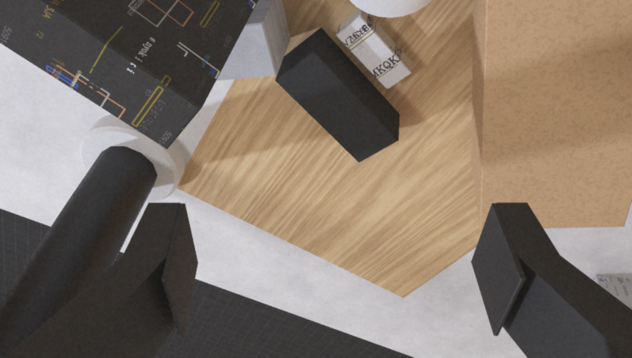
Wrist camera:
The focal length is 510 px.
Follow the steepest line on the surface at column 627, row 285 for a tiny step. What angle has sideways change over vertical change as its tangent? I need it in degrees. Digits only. 0
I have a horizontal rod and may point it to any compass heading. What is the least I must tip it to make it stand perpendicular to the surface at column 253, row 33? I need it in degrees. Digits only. 90
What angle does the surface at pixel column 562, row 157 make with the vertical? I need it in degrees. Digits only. 90
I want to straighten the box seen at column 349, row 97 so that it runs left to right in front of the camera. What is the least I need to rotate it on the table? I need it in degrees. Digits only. 48
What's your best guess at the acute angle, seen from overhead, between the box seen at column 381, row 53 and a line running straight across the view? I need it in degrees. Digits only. 46
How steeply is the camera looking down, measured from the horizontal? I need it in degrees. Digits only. 46
